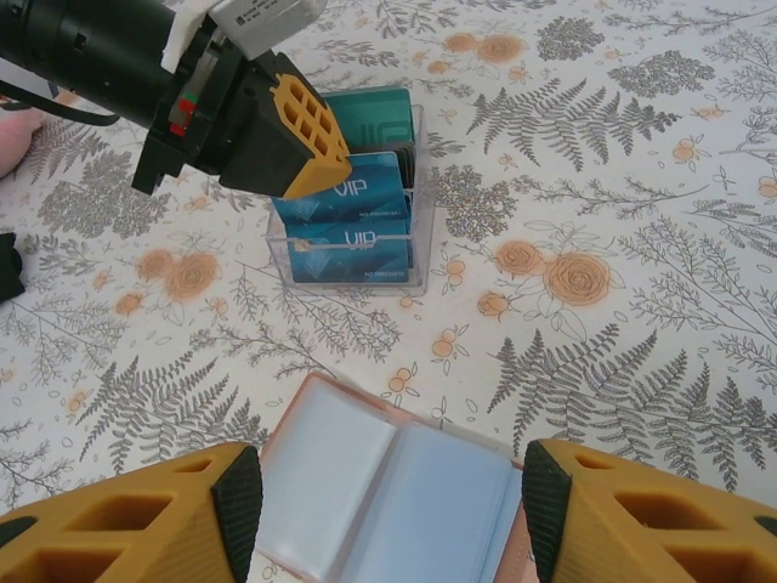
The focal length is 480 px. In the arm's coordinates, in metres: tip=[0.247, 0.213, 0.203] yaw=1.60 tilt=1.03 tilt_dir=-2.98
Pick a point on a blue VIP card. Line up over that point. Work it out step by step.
Blue VIP card: at (358, 182)
Where the gripper would land: (472, 537)
Error right in the picture: about -0.044 m
Error up in the picture: about 0.191 m
Picture right, in the arm's axes = (cos(yaw), sin(yaw)) = (cos(1.60), sin(1.60)) = (-0.029, 1.000)
Picture up, in the arm's axes = (-sin(yaw), cos(yaw)) = (-1.000, -0.029)
Move = error right * picture right + error up * picture up = -0.044 * (-0.029, 1.000) + 0.191 * (-1.000, -0.029) = (-0.190, -0.050) m
New position = tip + move = (0.247, 0.213) + (-0.190, -0.050) = (0.057, 0.163) m
Length of the move = sqrt((-0.190)^2 + (-0.050)^2) = 0.196 m
Lined up already (within 0.02 m)? 0.196 >= 0.02, so no
